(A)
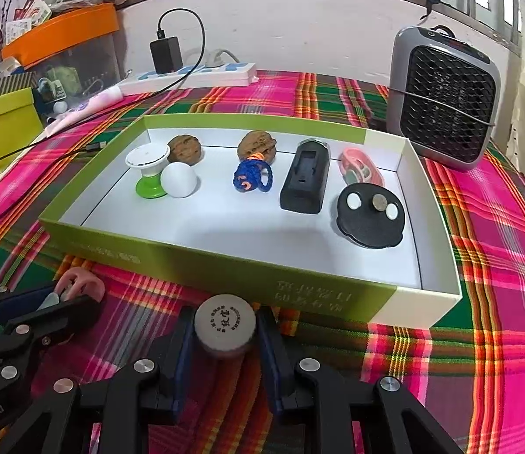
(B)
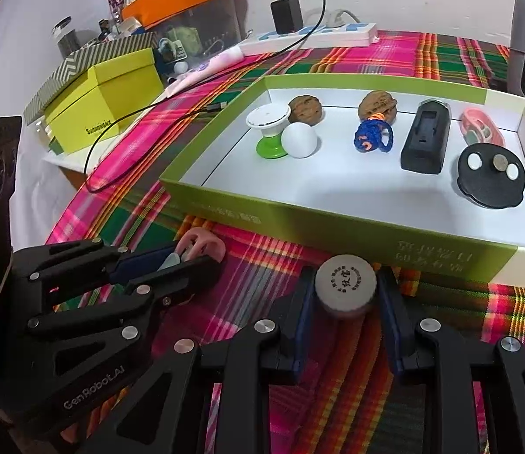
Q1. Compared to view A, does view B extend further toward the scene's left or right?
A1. Left

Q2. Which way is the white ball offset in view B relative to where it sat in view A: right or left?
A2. Right

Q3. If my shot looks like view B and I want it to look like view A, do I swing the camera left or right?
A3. Right

